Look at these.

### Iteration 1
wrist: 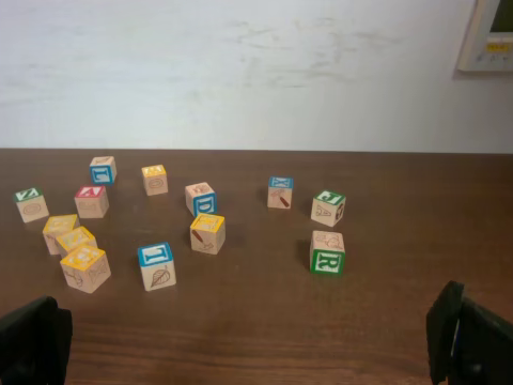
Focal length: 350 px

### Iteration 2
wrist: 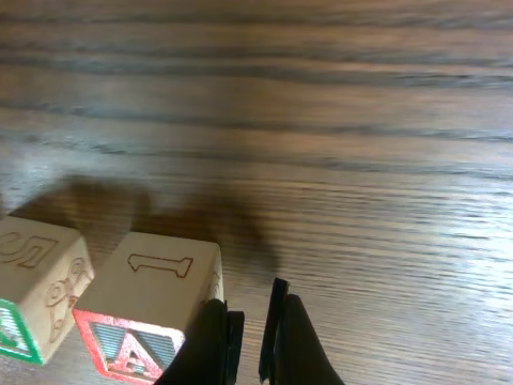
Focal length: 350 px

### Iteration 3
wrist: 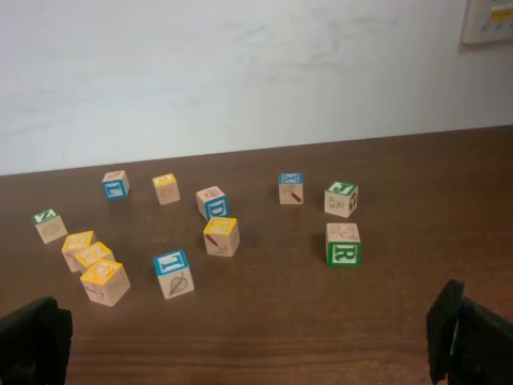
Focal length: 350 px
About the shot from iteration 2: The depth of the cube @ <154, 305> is 8.3cm.
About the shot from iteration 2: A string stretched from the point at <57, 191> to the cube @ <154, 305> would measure 5.0cm.
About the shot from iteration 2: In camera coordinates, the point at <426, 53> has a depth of 6.7cm.
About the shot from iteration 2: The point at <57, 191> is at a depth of 10.2cm.
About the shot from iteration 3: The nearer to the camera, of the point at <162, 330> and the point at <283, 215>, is the point at <162, 330>.
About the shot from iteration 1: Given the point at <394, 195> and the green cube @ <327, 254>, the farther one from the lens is the point at <394, 195>.
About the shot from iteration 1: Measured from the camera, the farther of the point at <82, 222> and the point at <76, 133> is the point at <76, 133>.
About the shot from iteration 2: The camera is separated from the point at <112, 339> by 8.4cm.
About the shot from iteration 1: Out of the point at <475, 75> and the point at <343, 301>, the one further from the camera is the point at <475, 75>.
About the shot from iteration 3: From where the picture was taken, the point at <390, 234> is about 38.8cm away.
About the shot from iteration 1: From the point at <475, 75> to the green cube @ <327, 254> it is 44.9cm.
